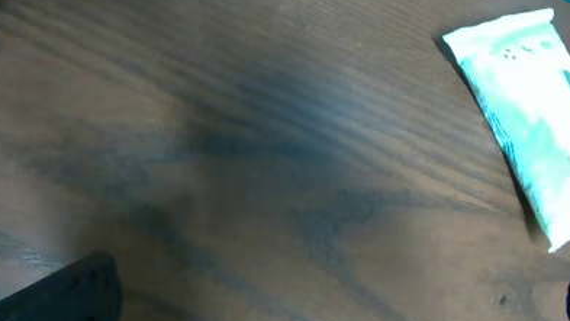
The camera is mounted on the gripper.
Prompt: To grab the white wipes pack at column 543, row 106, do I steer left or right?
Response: It's right for the white wipes pack at column 543, row 106.

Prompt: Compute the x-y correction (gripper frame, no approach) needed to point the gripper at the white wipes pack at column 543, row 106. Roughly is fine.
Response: Shift 4 in right and 1 in down.

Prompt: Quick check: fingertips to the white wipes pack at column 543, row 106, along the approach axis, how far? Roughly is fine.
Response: Looks like 6 in.

